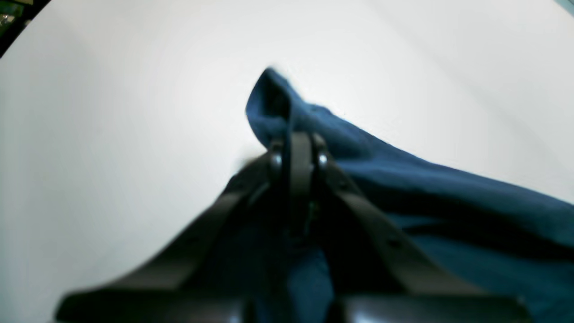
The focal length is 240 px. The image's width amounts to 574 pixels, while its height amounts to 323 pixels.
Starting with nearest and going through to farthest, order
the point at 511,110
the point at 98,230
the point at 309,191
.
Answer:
the point at 309,191 → the point at 98,230 → the point at 511,110

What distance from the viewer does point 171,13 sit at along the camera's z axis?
0.254 meters

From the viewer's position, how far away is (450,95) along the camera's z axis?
0.237m

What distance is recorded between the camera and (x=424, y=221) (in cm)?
17.4

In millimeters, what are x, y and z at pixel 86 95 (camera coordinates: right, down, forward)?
(-180, -60, 212)

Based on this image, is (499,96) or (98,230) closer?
(98,230)

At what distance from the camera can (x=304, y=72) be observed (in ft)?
0.773

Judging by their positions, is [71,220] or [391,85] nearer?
[71,220]

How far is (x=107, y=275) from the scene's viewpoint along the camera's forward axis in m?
0.161

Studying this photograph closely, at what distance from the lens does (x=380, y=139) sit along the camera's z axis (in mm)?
206

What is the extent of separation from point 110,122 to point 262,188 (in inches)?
7.35

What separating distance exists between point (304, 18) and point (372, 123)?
0.139m

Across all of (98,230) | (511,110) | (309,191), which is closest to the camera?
(309,191)

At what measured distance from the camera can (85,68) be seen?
223 millimetres

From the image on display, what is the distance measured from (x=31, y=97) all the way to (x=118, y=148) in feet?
0.326

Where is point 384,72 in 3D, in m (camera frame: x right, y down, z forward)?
(0.092, -0.091, 0.241)

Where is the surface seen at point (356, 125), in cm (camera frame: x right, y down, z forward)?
(5.8, -3.5, 21.9)

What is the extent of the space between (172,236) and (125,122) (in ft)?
0.351

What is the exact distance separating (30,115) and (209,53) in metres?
0.159

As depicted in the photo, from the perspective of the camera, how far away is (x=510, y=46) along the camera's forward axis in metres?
0.269

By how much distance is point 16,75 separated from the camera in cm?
21.5

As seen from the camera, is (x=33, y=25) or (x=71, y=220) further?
(x=33, y=25)

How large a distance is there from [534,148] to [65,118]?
416 mm
